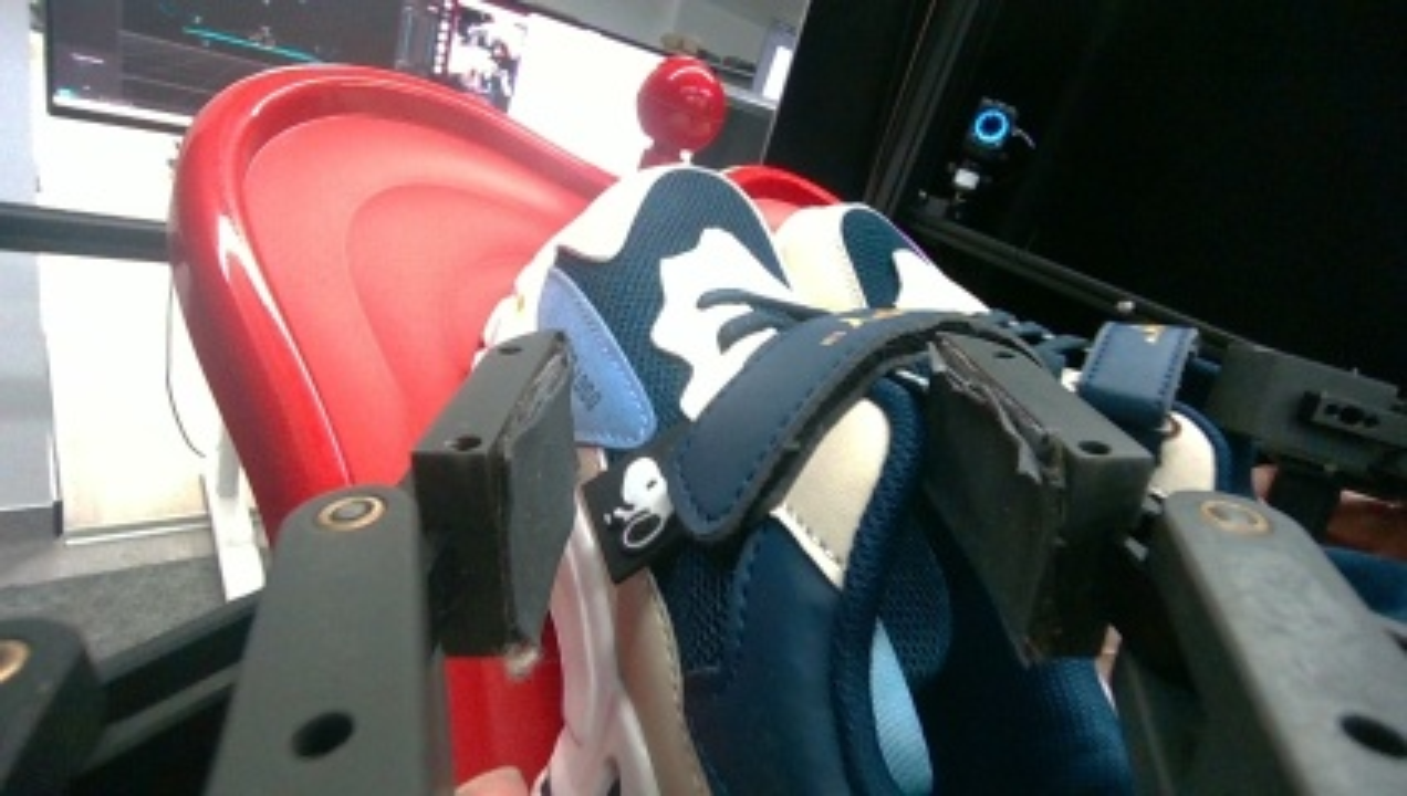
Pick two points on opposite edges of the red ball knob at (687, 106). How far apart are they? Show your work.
Actual span ≈ 3.2 cm
Edge pixels: (637, 114), (726, 101)
Apparent span = √((726 − 637)² + (114 − 101)²) = 90 px
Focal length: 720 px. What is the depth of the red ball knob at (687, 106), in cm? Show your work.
Depth = focal length × actual span ÷ apparent span = 720 × 3.2 ÷ 90 = 25.6 cm
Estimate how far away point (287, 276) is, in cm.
16.4
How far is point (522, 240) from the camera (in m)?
0.229
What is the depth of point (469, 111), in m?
0.225
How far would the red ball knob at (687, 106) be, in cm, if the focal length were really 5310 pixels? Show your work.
Depth = focal length × actual span ÷ apparent span = 5310 × 3.2 ÷ 90 = 188.8 cm
